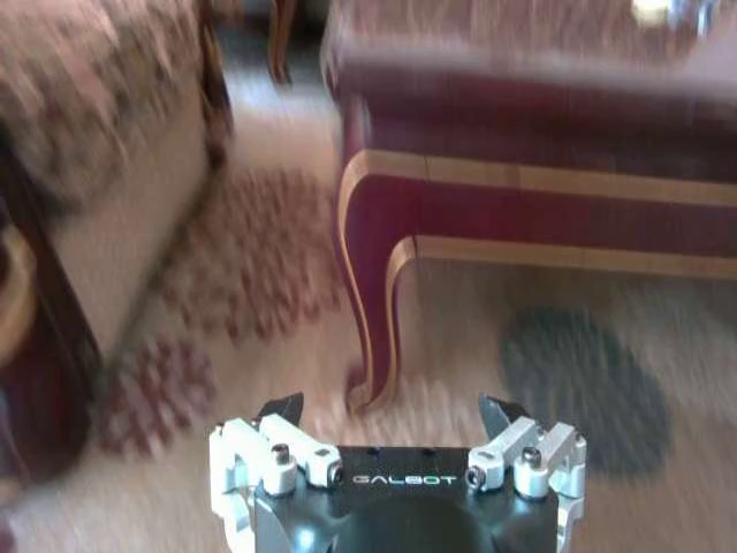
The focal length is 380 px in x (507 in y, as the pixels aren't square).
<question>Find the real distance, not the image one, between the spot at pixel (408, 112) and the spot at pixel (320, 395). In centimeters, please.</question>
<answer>48.1</answer>
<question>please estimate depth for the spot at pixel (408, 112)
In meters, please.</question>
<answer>0.429</answer>
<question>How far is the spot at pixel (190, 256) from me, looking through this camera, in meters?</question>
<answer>0.951</answer>
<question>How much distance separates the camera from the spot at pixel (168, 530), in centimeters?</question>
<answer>56.9</answer>
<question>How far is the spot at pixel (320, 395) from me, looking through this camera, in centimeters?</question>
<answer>75.6</answer>
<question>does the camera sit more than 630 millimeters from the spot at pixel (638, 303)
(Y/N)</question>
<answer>Y</answer>
